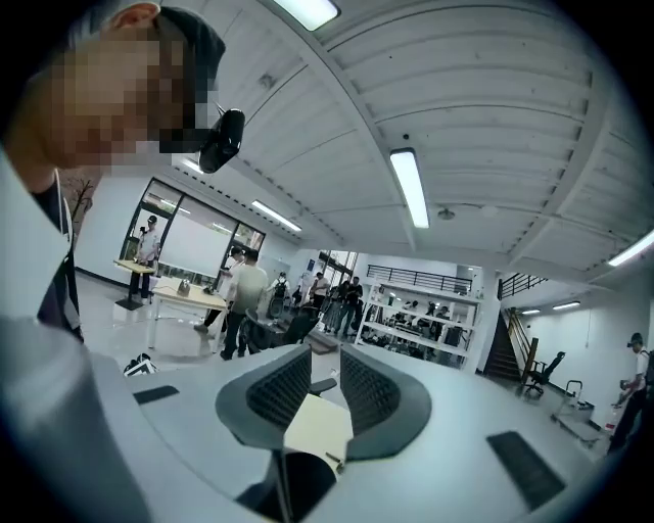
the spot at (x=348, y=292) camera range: 13.7 ft
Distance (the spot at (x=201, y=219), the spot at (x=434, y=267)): 31.0 ft
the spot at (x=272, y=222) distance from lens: 15.1 ft
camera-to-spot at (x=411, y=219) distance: 7.3 ft
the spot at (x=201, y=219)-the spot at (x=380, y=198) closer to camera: The spot at (x=380, y=198)
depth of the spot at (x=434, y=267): 21.7 ft
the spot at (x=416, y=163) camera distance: 3.3 ft
